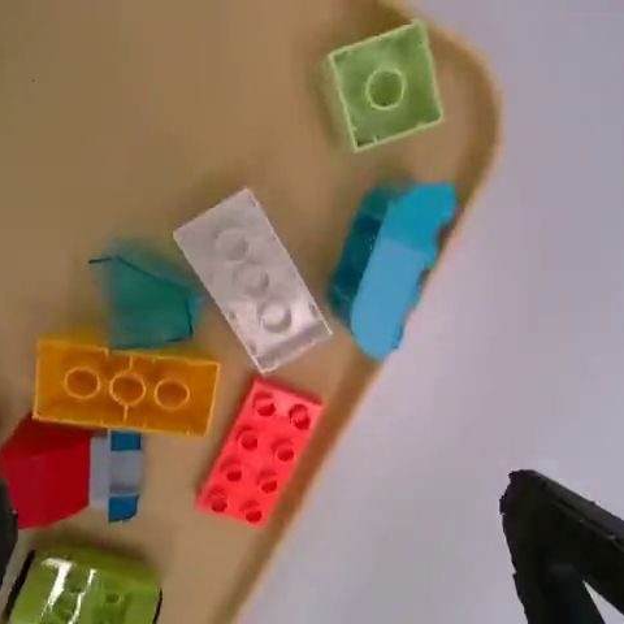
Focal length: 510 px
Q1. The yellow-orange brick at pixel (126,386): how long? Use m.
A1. 0.065 meters.

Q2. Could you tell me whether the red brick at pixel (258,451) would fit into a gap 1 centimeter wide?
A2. No.

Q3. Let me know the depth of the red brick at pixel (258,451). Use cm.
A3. 21.0 centimeters.

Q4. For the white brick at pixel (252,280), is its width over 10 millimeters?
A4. Yes.

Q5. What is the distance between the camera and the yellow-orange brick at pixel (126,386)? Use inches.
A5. 7.3 inches.

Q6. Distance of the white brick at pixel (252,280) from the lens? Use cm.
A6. 18.5 centimeters.

